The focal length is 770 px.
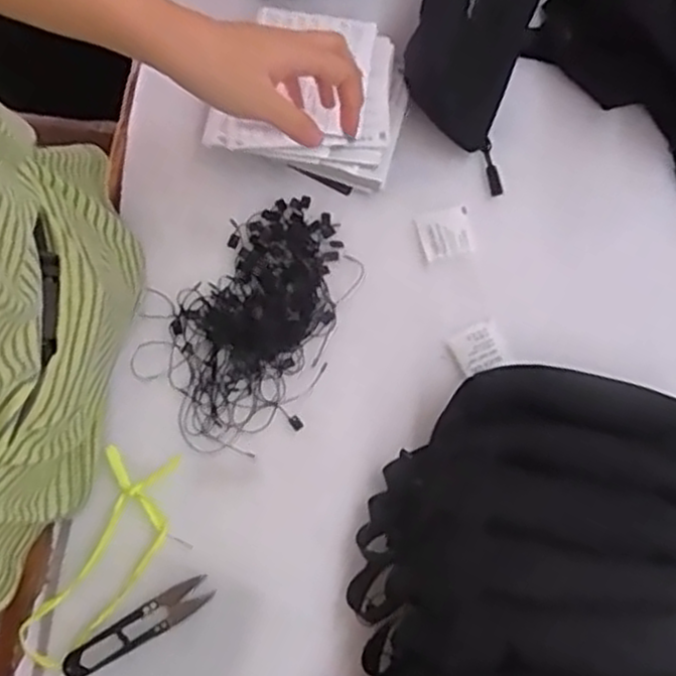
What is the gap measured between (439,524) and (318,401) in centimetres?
14.0

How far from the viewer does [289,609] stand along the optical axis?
0.508 metres

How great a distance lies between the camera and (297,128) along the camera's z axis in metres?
0.509

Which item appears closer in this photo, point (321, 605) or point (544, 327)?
point (321, 605)

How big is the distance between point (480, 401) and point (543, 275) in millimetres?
130

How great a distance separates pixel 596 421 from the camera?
0.513m

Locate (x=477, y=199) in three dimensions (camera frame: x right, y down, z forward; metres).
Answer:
(0.108, -0.107, 0.606)

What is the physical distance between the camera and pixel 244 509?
1.756ft

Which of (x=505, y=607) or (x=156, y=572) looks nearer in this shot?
(x=505, y=607)

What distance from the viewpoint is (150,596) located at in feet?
1.653

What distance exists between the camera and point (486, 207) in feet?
1.987

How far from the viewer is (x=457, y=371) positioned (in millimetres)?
568

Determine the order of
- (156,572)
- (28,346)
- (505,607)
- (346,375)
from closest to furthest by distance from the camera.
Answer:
(28,346) → (505,607) → (156,572) → (346,375)

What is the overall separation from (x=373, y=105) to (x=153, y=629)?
0.409 meters

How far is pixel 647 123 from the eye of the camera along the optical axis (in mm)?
624

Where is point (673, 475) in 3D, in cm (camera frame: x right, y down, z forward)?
(21.8, 8.9, 49.6)

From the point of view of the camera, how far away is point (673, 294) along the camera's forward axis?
593 mm

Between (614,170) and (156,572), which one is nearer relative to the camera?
(156,572)

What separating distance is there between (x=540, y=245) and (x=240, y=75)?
26.3cm

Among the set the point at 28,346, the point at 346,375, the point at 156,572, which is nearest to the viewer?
the point at 28,346

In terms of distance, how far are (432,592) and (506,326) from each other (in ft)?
0.687

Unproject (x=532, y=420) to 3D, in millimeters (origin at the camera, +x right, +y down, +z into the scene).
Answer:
(128, 54, 506)

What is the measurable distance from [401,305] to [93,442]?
0.795 feet
